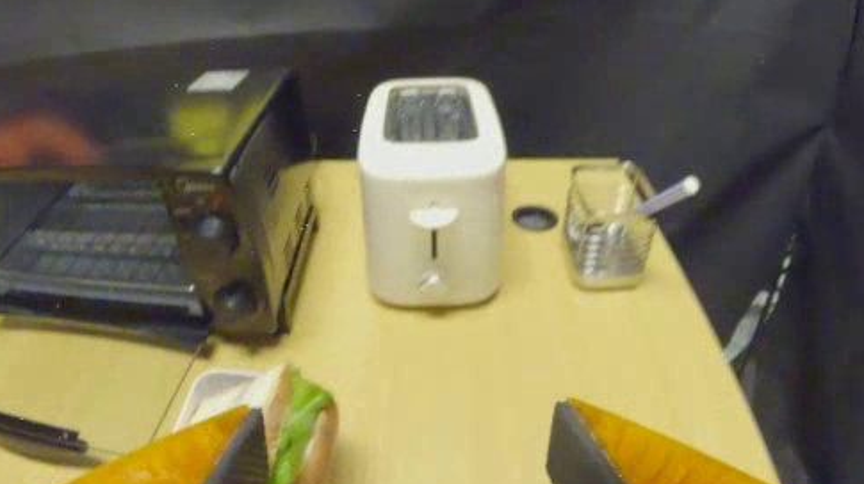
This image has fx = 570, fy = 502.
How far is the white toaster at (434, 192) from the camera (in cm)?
46.9
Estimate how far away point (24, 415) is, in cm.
39.7
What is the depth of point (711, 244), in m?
0.879
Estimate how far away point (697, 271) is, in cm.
90.5
